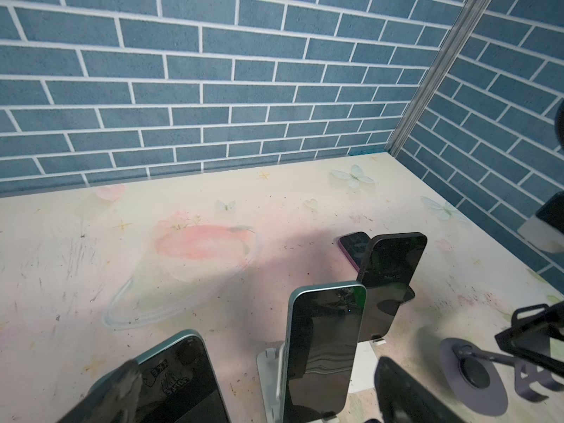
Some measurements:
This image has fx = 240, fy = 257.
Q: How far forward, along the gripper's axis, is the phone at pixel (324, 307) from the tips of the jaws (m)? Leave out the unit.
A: 0.090
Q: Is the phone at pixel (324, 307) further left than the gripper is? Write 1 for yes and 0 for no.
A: 0
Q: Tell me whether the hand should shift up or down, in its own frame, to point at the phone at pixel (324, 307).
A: down
